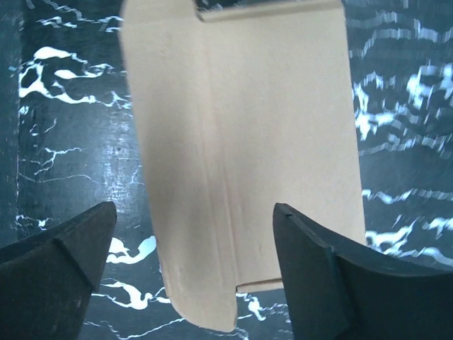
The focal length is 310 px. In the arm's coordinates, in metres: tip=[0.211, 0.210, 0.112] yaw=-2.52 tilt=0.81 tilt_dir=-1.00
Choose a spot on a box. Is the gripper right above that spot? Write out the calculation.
Box: pixel (239, 79)
Where the gripper would land: (190, 196)
Offset right in the picture: about 0.031 m
Offset up in the picture: about 0.072 m
Picture right, in the arm's axes = (cos(yaw), sin(yaw)) = (cos(-2.52), sin(-2.52)) = (-0.813, -0.582)
Picture up, in the arm's axes = (-sin(yaw), cos(yaw)) = (0.582, -0.813)
Move = offset right * picture right + offset up * picture up = 0.031 * (-0.813, -0.582) + 0.072 * (0.582, -0.813) = (0.017, -0.077) m
Goal = tip + move = (0.211, 0.210) + (0.017, -0.077) = (0.228, 0.133) m
Length of the move = sqrt(0.017^2 + (-0.077)^2) = 0.079 m
Lined up (within 0.02 m)? 0.079 >= 0.02, so no
